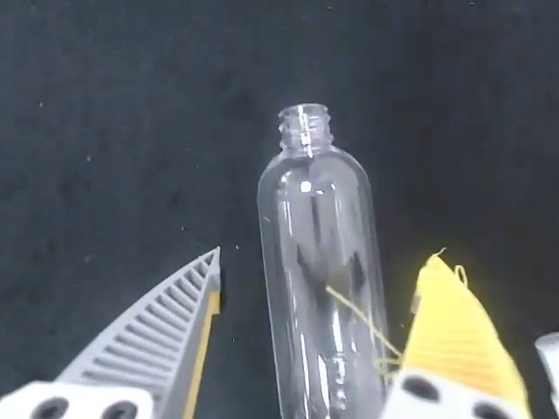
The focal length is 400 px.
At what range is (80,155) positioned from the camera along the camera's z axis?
0.146m

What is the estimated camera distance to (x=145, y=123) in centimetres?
14.8

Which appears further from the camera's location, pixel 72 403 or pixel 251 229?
pixel 251 229

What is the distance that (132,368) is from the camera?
0.082 m

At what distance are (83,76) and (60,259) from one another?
6.8 centimetres

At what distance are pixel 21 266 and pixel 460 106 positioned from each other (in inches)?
6.99

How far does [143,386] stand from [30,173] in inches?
4.01

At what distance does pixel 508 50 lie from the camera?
161 mm

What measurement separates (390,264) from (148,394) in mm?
108

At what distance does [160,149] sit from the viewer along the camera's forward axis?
14.8 cm

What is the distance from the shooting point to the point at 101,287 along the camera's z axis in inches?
5.75

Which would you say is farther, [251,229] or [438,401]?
[251,229]

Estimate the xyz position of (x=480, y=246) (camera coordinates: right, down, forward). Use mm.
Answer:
(84, 16, 159)

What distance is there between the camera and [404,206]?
0.156 metres

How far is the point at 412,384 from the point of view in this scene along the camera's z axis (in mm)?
77

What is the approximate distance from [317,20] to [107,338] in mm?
132

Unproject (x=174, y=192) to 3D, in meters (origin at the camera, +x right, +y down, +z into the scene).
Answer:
(-0.035, -0.005, 0.149)

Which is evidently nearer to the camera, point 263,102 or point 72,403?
point 72,403

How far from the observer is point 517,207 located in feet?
0.527

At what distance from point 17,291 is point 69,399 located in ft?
0.304

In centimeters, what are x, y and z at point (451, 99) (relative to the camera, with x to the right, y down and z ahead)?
(7.3, -4.2, 15.9)
